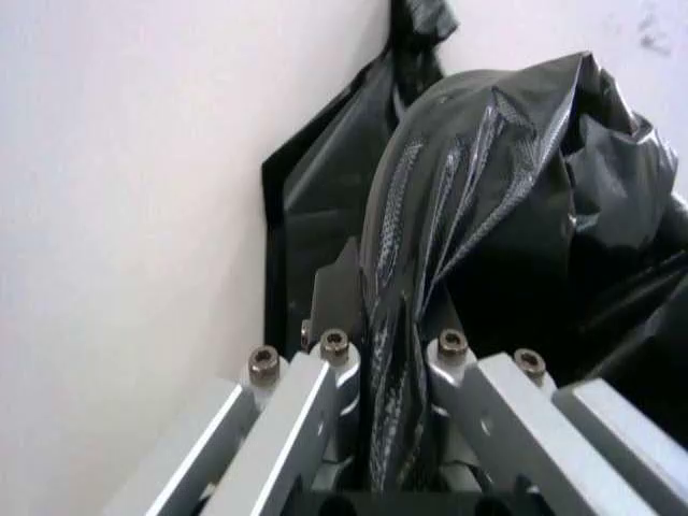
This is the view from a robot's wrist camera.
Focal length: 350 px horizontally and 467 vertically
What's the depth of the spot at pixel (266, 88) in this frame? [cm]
Looks like 31.4 centimeters.

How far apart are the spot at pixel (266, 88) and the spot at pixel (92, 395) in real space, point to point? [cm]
Roughly 25.2 centimeters.

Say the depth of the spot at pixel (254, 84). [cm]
30.9 centimeters, roughly.

